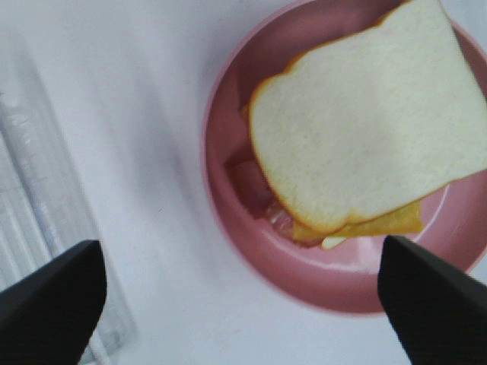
Q: Given the gripper's current pointing direction, how far ahead of the fingertips is the plate at pixel column 335, row 279? Roughly is fine.
A: 11 centimeters in the pointing direction.
Q: Does the plate at pixel column 335, row 279 sit on the left-hand side of the gripper in this picture? Reply YES or NO.
A: NO
